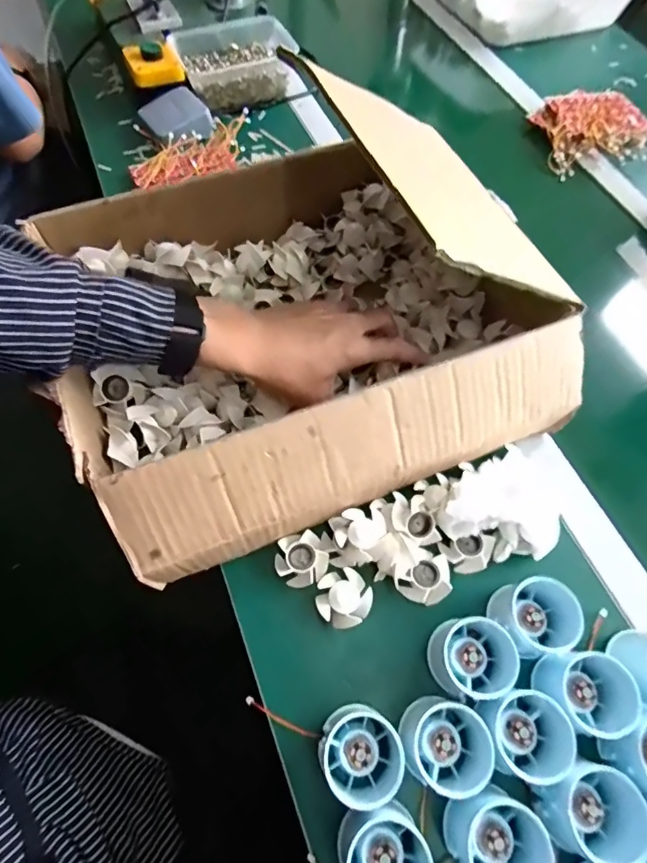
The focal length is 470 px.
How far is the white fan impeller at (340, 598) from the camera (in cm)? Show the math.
Endpoints: (344, 567), (344, 629)
Physical size ≈ 5.0 cm
Apparent size = 629 - 567 = 62 px
Depth = focal length · physical size / apparent size = 470 · 5.0 / 62 = 37.9 cm
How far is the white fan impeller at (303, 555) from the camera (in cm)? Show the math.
Endpoints: (304, 530), (304, 588)
Physical size ≈ 4.8 cm
Apparent size = 588 - 530 = 58 px
Depth = focal length · physical size / apparent size = 470 · 4.8 / 58 = 38.9 cm
